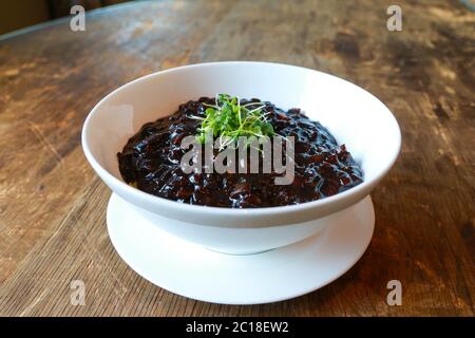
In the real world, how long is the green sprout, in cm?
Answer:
5.3 cm
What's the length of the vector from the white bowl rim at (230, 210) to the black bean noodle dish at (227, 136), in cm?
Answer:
9.1 cm
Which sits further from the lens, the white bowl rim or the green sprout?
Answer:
the green sprout
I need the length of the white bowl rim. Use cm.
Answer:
17.8 cm
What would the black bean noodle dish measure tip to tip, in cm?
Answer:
16.0 cm
